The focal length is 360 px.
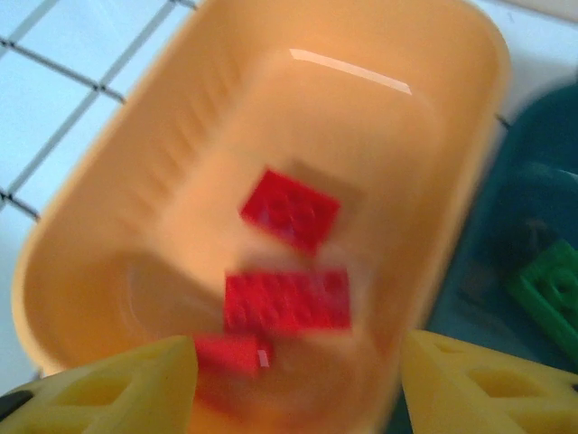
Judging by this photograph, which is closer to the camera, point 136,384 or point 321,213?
point 136,384

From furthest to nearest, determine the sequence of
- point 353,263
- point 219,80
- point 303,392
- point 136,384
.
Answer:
point 219,80
point 353,263
point 303,392
point 136,384

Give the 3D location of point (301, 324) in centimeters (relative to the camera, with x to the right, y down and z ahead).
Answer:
(0.6, 5.0, 17.2)

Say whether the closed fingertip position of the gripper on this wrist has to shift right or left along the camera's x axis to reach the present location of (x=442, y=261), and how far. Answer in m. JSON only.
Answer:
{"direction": "right", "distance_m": 0.057}

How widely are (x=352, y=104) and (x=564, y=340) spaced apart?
0.175 metres

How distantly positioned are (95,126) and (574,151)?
301 millimetres

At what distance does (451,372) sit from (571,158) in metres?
0.190

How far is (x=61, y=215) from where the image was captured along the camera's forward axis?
0.161 meters

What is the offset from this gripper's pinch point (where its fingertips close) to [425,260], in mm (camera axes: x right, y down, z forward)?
(54, -18, 52)

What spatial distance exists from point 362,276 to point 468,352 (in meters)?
0.123

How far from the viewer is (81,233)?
6.83 inches

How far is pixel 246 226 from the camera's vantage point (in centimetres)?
21.5

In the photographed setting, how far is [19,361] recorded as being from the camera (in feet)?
0.662

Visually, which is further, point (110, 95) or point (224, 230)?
point (110, 95)

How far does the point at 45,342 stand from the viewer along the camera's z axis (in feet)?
0.468

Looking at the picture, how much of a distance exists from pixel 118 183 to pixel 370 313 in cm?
14.9

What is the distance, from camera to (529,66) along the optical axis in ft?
0.789

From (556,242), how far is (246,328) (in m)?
0.161

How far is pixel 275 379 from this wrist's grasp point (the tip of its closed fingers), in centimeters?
10.3

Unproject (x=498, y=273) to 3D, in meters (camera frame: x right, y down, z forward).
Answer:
(0.114, 0.029, 0.192)

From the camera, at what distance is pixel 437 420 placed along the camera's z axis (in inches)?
2.79

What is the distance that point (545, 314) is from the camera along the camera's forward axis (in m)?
0.170

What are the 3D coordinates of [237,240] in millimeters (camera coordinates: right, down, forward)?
(-31, 12, 213)

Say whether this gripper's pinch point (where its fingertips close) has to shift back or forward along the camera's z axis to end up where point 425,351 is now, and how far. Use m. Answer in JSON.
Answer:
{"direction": "back", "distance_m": 0.017}

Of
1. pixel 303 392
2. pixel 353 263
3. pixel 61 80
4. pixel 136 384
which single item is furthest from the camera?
pixel 61 80

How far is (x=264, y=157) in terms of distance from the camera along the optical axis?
23.0 centimetres

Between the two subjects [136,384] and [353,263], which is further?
[353,263]
